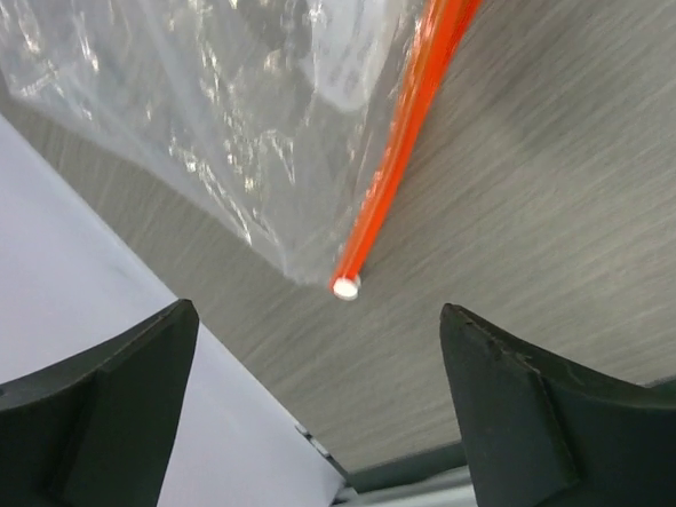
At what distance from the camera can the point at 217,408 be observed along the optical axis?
42.6 centimetres

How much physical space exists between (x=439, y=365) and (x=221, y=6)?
24.2 cm

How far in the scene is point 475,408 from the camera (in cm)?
11.6

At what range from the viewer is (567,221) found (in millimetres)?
206

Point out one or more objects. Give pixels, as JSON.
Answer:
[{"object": "clear crinkly zip-top bag", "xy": [192, 92]}]

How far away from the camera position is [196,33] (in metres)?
0.247

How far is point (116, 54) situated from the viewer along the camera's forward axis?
11.04 inches

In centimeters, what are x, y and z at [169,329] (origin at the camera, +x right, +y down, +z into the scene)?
(-4.6, 2.1, 12.1)

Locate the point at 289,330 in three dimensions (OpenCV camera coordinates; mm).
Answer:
(-36, 57, 335)

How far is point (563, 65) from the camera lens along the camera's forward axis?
177mm

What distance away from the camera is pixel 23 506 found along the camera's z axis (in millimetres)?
65

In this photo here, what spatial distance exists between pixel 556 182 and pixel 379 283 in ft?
0.376

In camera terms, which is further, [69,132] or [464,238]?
[69,132]

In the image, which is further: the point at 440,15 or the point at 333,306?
the point at 333,306

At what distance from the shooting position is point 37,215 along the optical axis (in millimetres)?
406

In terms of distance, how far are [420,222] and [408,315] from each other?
64 millimetres

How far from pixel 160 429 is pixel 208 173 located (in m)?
0.209

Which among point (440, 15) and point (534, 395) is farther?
point (440, 15)
